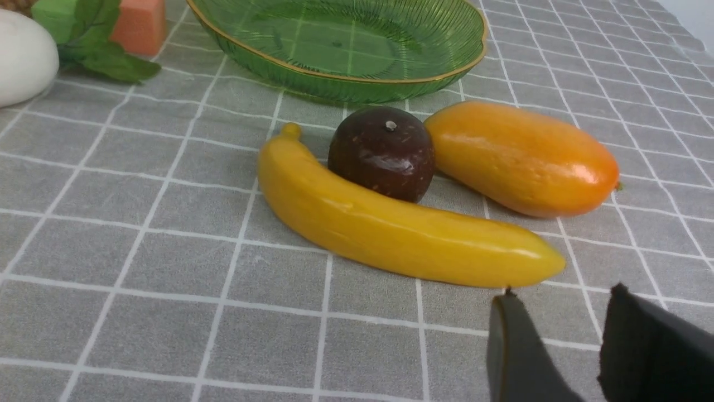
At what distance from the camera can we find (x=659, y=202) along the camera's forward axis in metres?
0.362

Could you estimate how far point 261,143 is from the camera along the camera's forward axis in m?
0.330

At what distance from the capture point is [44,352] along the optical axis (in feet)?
0.681

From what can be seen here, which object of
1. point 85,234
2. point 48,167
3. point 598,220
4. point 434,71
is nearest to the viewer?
point 85,234

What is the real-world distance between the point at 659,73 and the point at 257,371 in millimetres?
516

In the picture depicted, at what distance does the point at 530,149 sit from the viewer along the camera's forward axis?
294 millimetres

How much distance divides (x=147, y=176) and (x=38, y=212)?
0.056m

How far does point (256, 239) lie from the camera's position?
0.888 ft

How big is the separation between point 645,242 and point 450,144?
14.3 centimetres

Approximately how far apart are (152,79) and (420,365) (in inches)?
10.79

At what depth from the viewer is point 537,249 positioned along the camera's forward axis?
0.869ft

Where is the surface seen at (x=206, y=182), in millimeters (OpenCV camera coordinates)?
(-94, -16, 296)

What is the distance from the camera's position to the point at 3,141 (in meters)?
0.289

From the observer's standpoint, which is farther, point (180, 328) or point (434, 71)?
point (434, 71)

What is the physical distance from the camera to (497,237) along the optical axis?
0.261 m

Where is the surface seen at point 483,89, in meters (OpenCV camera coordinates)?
(0.101, -0.105, 0.440)

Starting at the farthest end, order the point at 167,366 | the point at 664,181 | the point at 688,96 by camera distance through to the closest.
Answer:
the point at 688,96 > the point at 664,181 > the point at 167,366

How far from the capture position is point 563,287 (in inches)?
11.24

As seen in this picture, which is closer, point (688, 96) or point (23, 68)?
point (23, 68)

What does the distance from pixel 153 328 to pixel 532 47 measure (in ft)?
1.495

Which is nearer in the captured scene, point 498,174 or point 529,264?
point 529,264

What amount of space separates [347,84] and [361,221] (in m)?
0.134

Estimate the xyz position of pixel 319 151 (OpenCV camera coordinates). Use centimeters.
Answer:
(-3.2, -3.9, 33.5)
